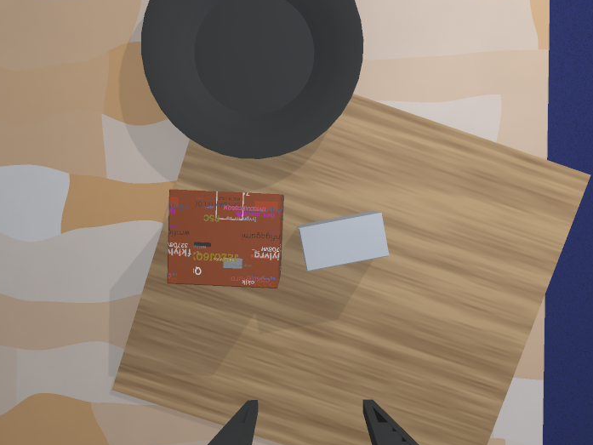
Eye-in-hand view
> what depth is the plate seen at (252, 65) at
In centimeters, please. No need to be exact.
28 centimeters
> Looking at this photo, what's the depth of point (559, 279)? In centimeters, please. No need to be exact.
105 centimeters
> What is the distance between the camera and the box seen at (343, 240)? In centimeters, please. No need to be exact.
26 centimeters
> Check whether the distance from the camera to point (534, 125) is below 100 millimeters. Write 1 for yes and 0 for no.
0
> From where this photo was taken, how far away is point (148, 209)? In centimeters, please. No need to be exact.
30 centimeters
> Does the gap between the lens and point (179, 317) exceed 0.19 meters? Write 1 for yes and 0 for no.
1
